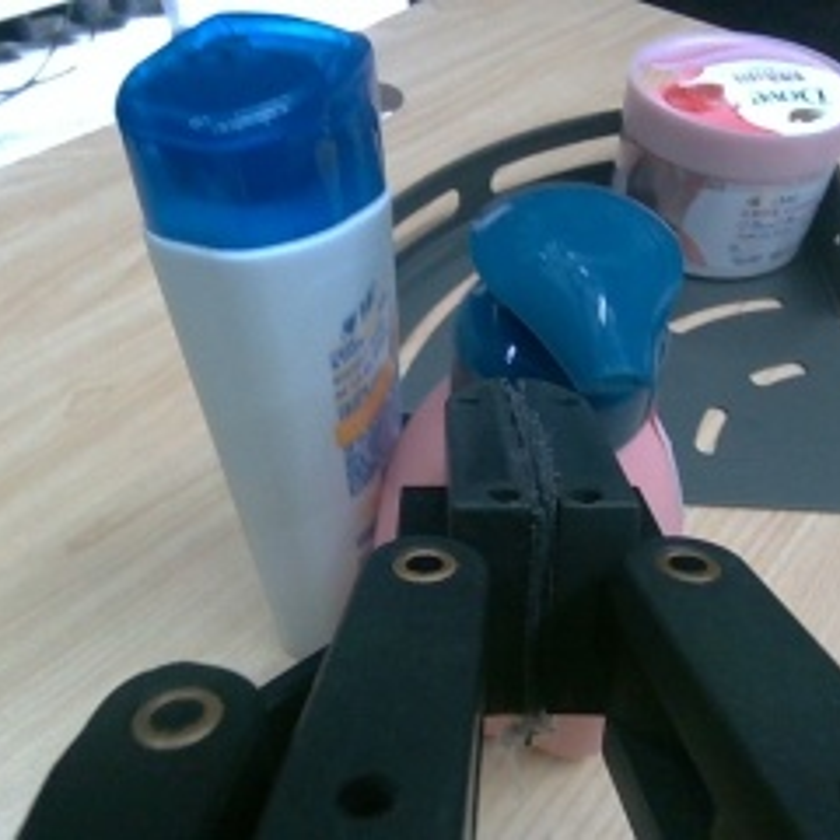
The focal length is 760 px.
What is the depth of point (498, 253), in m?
0.141
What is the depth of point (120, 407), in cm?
29.1
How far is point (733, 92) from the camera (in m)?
0.311
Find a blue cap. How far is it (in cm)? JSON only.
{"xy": [246, 113], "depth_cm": 10.7}
